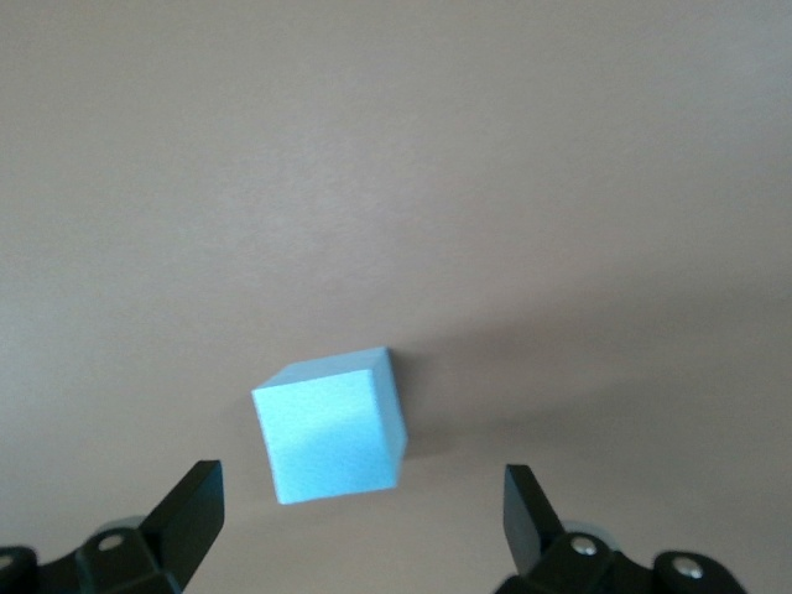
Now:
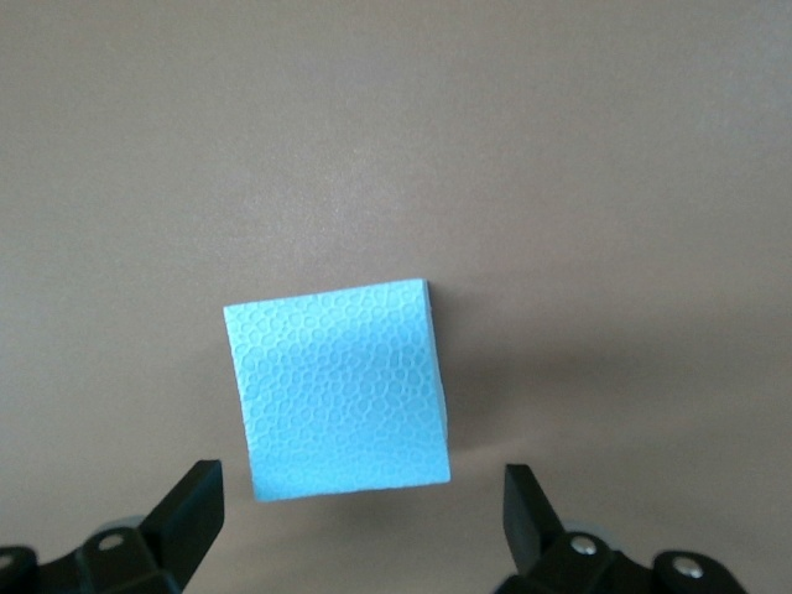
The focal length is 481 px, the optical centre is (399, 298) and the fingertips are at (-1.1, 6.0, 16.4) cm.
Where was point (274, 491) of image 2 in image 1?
[290, 500]
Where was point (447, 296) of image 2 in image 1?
[403, 356]
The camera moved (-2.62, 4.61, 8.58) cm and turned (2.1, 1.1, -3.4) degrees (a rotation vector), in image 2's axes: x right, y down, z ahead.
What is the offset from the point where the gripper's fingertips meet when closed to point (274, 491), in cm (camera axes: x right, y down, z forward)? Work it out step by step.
Same point in image 1: (290, 500)
Lens distortion: small
Corrected for the turn = (290, 500) rotated by (-2.1, -1.1, 3.4) degrees = (266, 515)
Parallax in y = 515 - 491 = 24 px
Pixels from centre = 515 - 298 = 217 px
Depth = (focal length * move down - pixels from centre * move ahead) / parallax = (481 * 4.61 - 217 * 8.58) / 24 = (2217.41 - 1861.86) / 24 = 355.55 / 24 = 14.8 cm
Right of the camera = (x - centre x) * depth / focal length = (274 - 399) * 14.8 / 481 = -3.8 cm
Down from the camera = (y - centre y) * depth / focal length = (491 - 298) * 14.8 / 481 = 5.9 cm
Offset = (right, down, depth) - fingertips = (-3.8, 5.9, 14.8) - (-1.1, 6.0, 16.4) = (-2.7, -0.1, -1.6) cm
Is that point where the fingertips would close? maybe
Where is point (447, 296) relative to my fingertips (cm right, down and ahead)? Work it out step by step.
Same point in image 1: (403, 356)
Lens distortion: small
Corrected for the turn = (403, 356) rotated by (-2.1, -1.1, 3.4) degrees = (390, 374)
Parallax in y = 374 - 296 = 78 px
Pixels from centre = 374 - 298 = 76 px
Depth = (focal length * move down - pixels from centre * move ahead) / parallax = (481 * 4.61 - 76 * 8.58) / 78 = (2217.41 - 652.08) / 78 = 1565.33 / 78 = 20.1 cm
Right of the camera = (x - centre x) * depth / focal length = (447 - 399) * 20.1 / 481 = 2.0 cm
Down from the camera = (y - centre y) * depth / focal length = (296 - 298) * 20.1 / 481 = -0.1 cm
Offset = (right, down, depth) - fingertips = (2.0, -0.1, 20.1) - (-1.1, 6.0, 16.4) = (3.1, -6.1, 3.7) cm
Is that point where the fingertips would close? no
